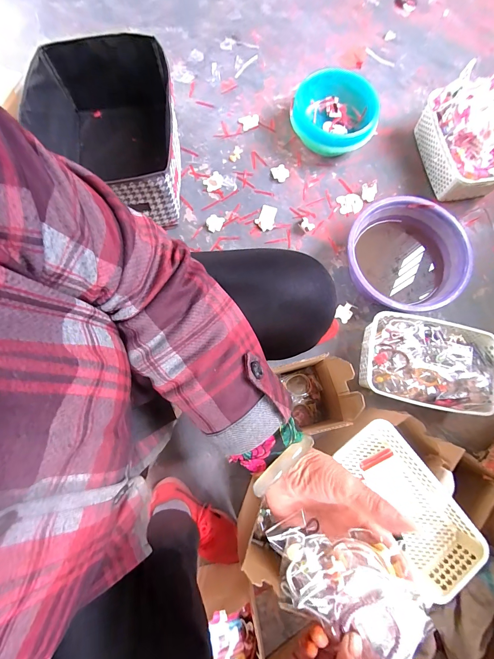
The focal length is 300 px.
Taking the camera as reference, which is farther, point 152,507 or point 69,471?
point 152,507

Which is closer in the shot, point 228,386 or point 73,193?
point 73,193

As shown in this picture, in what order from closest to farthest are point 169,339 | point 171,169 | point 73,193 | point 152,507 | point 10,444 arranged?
point 10,444, point 73,193, point 169,339, point 152,507, point 171,169

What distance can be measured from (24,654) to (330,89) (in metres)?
1.12

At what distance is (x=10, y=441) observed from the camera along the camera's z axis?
0.488 ft

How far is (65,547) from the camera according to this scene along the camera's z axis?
0.586ft

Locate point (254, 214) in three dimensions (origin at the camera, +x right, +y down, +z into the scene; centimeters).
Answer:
(2.2, -32.3, 83.0)

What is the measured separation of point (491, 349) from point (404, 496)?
0.41m

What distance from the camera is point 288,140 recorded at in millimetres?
859

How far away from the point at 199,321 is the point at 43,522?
0.16 metres

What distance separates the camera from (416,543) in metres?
0.52

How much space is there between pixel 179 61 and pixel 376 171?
712 millimetres

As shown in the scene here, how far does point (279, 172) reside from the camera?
846mm

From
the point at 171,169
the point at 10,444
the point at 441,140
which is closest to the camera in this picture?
the point at 10,444

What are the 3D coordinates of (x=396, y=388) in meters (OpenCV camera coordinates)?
(0.346, 0.137, 0.685)

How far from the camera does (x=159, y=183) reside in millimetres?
658

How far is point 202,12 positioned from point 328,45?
425mm

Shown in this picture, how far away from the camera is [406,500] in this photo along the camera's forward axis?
53.1 cm

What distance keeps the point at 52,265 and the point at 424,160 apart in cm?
104.1

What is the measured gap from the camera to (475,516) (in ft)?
1.82

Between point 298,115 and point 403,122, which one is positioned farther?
point 403,122

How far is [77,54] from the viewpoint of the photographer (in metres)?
0.75

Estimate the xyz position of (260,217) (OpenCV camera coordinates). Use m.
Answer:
(0.037, -0.312, 0.828)
